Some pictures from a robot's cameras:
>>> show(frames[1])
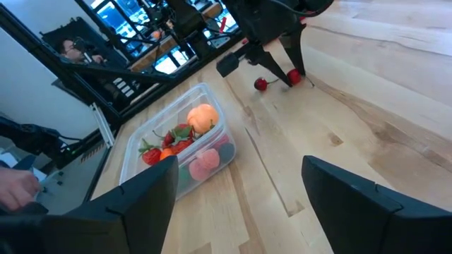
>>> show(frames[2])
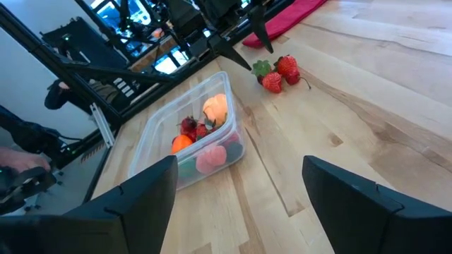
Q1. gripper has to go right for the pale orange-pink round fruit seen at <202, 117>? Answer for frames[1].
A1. No

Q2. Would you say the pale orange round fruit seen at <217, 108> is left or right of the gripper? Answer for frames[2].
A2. I'd say left.

